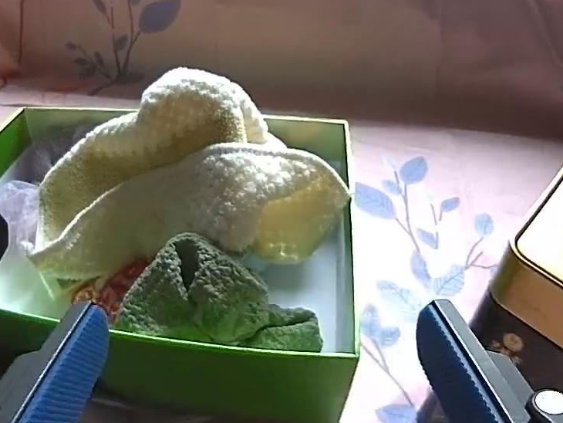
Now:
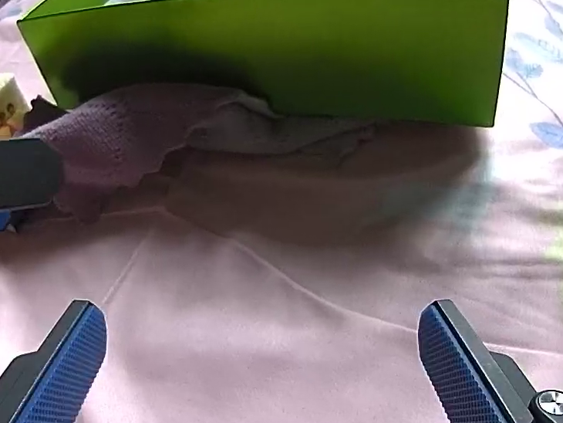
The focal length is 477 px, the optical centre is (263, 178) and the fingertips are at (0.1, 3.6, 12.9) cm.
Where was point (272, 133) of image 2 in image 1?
out of view
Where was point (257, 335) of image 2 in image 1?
out of view
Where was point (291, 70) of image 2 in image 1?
[142, 380]
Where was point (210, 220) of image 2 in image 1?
out of view
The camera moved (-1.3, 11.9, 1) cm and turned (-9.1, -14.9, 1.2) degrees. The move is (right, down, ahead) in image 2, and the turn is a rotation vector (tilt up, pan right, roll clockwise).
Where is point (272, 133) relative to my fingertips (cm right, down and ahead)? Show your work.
Same point in image 1: out of view, so can't triangulate
Estimated depth ≈ 24.4 cm
Right of the camera = (x - centre x) * depth / focal length = (272 - 263) * 24.4 / 477 = 0.5 cm
Down from the camera = (y - centre y) * depth / focal length = (133 - 178) * 24.4 / 477 = -2.3 cm
Offset = (right, down, depth) - fingertips = (0.5, -2.3, 24.4) - (0.1, 3.6, 12.9) = (0.4, -5.9, 11.5) cm
Between the fingers? no
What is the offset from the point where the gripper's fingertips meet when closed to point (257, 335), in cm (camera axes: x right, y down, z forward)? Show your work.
Same point in image 1: out of view, so can't triangulate
Estimated depth ≈ 17.6 cm
Right of the camera ≈ -0.2 cm
Down from the camera ≈ 6.0 cm
Offset = (right, down, depth) - fingertips = (-0.2, 6.0, 17.6) - (0.1, 3.6, 12.9) = (-0.3, 2.4, 4.7) cm
Between the fingers? no
